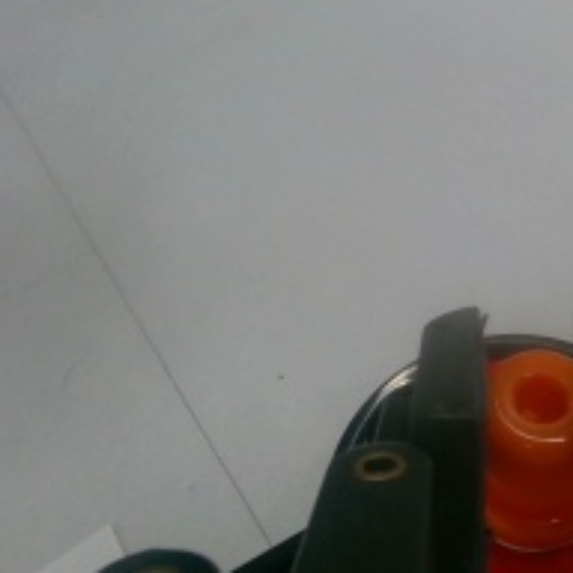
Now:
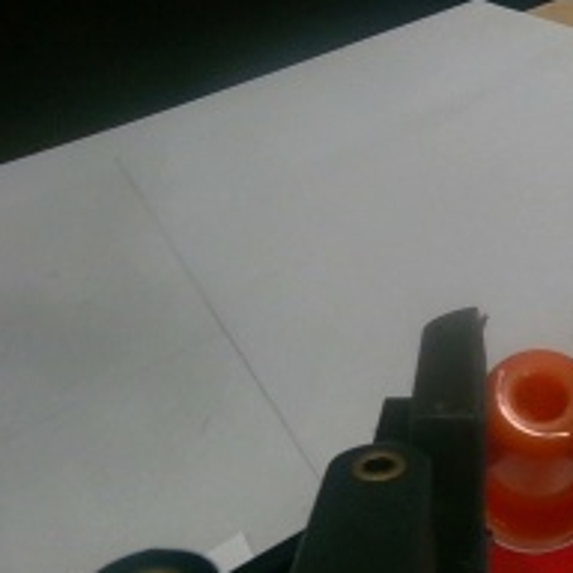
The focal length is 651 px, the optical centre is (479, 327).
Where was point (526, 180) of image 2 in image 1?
[476, 43]
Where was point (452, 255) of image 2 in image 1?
[383, 142]
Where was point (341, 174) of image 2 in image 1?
[246, 42]
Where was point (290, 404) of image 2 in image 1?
[177, 346]
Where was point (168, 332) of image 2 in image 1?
[24, 256]
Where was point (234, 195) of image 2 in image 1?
[112, 73]
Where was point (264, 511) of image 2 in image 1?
[139, 494]
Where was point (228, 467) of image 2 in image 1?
[95, 434]
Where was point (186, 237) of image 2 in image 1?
[50, 129]
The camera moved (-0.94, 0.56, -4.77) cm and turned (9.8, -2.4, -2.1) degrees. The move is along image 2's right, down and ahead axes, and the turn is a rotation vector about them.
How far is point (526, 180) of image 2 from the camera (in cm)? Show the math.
In image 1: (476, 43)
Lens distortion: small
With the camera's turn undone = (476, 43) rotated by (-9.8, 2.4, 2.1) degrees = (511, 168)
Shift in x = 511 − 526 = -15 px
Pixels from centre = 511 − 479 = 32 px
Depth = (focal length × move right − pixels from centre × move ahead) / shift = (651 × (-0.94) − 32 × (-4.77)) / (-15) = (-611.94 − (-152.64)) / (-15) = -459.3 / (-15) = 30.6 cm
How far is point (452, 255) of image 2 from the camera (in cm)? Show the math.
In image 1: (383, 142)
Lens distortion: small
With the camera's turn undone = (383, 142) rotated by (-9.8, 2.4, 2.1) degrees = (418, 256)
Shift in x = 418 − 452 = -34 px
Pixels from centre = 418 − 479 = -61 px
Depth = (focal length × move right − pixels from centre × move ahead) / shift = (651 × (-0.94) − (-61) × (-4.77)) / (-34) = (-611.94 − 290.97) / (-34) = -902.91 / (-34) = 26.6 cm
